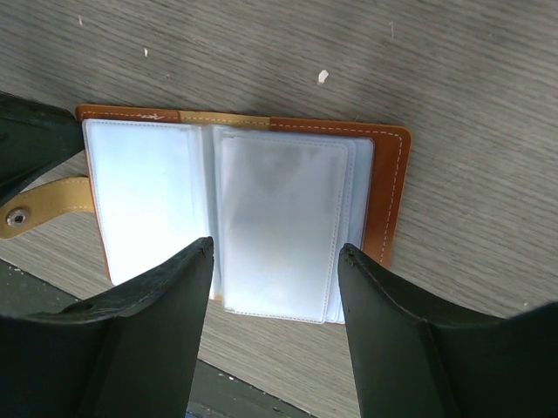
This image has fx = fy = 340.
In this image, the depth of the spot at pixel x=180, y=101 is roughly 15.6 centimetres.
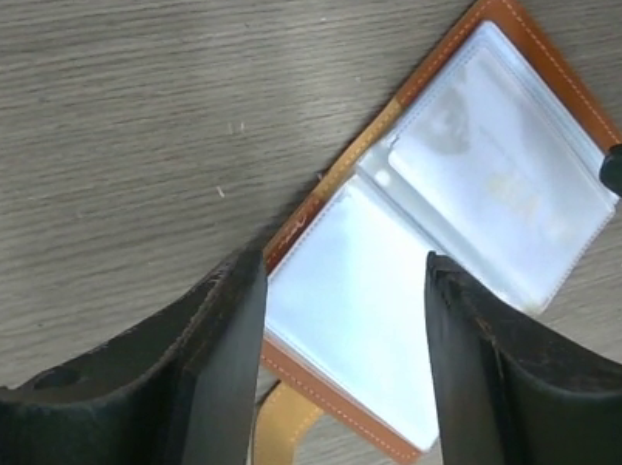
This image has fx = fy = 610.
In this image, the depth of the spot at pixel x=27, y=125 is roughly 18.7 centimetres.
